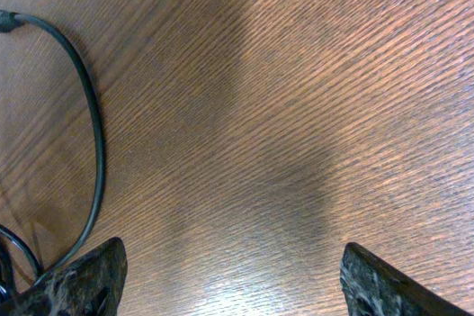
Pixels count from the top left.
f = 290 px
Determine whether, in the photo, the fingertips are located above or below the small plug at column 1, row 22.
below
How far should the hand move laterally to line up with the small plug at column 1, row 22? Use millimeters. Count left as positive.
+183
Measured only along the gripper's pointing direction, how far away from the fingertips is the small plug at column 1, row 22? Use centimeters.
17.3
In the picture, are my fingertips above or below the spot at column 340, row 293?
above
